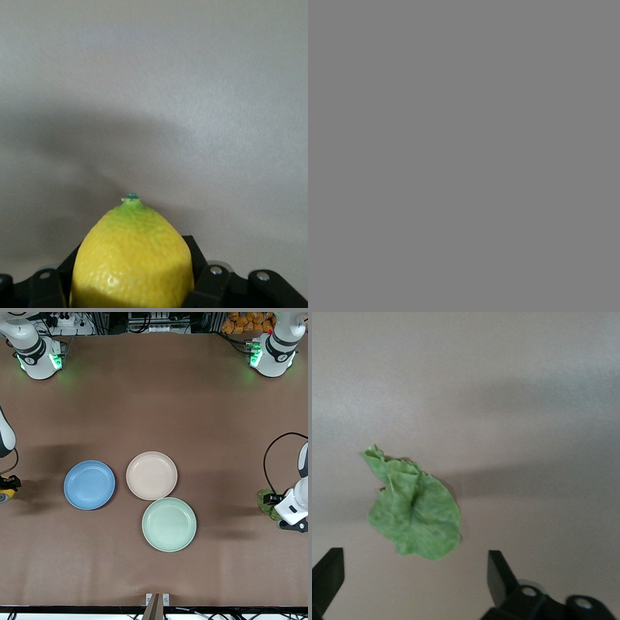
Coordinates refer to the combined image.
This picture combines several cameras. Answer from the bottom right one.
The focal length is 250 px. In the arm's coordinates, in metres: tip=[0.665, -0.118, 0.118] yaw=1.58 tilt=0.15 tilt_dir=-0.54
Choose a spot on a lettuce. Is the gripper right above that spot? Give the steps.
Lettuce: at (413, 511)
Spot straight below the gripper: (430, 502)
Error right in the picture ≈ -0.020 m
Error up in the picture ≈ -0.012 m
Picture right, in the arm's axes = (cos(yaw), sin(yaw)) = (cos(1.58), sin(1.58)) = (-0.009, 1.000)
Picture up, in the arm's axes = (-sin(yaw), cos(yaw)) = (-1.000, -0.009)
Move = error right × picture right + error up × picture up = -0.020 × (-0.009, 1.000) + (-0.012) × (-1.000, -0.009) = (0.012, -0.020) m
Goal = tip + move = (0.665, -0.118) + (0.012, -0.020) = (0.677, -0.138) m
Length of the move = √(0.012² + (-0.020)²) = 0.023 m
Lined up (within 0.02 m)? 0.023 ≥ 0.02, so no
